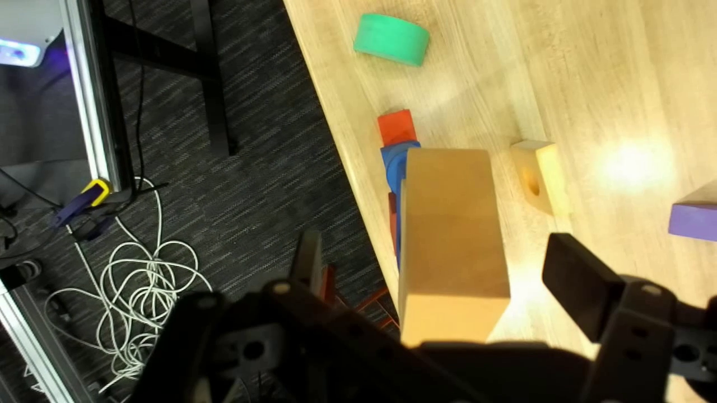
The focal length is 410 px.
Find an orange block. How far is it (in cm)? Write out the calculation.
Pixel: (396, 129)
Edge pixels: (380, 132), (413, 124)
Apparent size = √((413 - 380)² + (132 - 124)²) = 34 px
Actual size ≈ 3.7 cm
Distance = focal length × actual size / apparent size = 410 × 3.7 / 34 = 44.6 cm
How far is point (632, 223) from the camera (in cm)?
51.2
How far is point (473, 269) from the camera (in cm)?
15.3
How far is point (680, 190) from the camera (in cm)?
50.1
